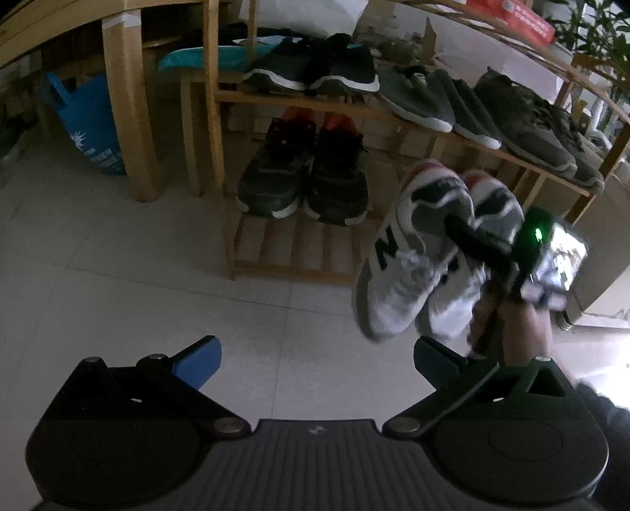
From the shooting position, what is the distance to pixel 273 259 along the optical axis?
0.665 metres

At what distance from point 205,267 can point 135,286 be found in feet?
0.582

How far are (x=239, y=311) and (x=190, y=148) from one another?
454 mm

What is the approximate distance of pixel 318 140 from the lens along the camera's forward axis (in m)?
0.498

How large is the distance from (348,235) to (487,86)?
18.96 inches

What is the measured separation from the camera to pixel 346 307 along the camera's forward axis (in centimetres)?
63.6

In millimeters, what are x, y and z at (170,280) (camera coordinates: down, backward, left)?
(55, -620, 329)

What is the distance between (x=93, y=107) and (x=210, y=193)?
1.651 feet

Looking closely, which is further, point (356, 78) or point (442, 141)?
point (442, 141)

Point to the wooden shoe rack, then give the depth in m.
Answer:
(216, 143), 0.398 m

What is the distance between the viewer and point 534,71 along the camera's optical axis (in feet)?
1.393

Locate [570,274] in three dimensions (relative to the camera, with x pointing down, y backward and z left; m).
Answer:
(0.013, -0.180, -0.214)

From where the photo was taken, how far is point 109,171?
834 millimetres

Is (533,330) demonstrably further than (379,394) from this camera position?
No

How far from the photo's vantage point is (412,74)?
17.00 inches

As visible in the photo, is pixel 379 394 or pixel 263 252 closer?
pixel 379 394

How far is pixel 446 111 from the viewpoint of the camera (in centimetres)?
33.9

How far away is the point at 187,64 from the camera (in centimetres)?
50.2

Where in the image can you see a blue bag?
[91,124]

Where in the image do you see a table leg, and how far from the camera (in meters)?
(127, 108), 0.564 meters
